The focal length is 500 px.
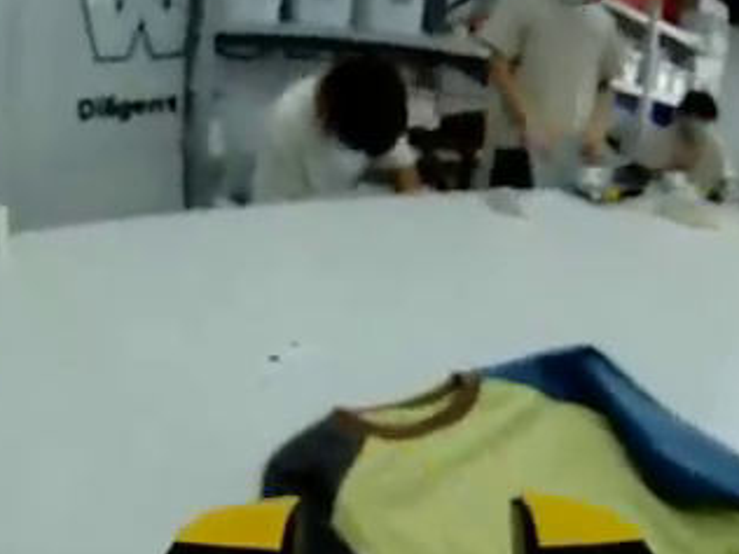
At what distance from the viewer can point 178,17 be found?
2222 mm

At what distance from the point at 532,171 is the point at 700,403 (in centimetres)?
117.8

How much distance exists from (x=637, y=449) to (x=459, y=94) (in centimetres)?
301.7

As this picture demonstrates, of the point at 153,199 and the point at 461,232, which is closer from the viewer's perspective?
the point at 461,232

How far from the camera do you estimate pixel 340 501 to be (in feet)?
0.984

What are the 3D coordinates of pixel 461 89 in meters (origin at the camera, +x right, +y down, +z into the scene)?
(0.583, -1.214, 3.025)

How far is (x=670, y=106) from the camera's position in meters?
3.448

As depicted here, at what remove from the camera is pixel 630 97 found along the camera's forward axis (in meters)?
3.382

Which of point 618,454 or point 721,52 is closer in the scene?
point 618,454

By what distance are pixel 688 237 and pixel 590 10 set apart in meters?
1.030

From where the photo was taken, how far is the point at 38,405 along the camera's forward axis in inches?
14.02

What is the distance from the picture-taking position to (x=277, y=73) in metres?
2.548

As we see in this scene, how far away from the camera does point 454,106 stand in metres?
3.047

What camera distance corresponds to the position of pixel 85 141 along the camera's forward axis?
7.193 ft

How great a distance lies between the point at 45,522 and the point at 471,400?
346 mm

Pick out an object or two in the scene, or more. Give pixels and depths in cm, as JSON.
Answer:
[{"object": "white table", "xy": [115, 398], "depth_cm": 38.4}, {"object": "garment", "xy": [471, 503], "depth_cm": 30.0}]

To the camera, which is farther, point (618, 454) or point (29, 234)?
point (29, 234)

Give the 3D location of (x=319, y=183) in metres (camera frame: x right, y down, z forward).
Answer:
(-0.137, -0.252, 1.325)
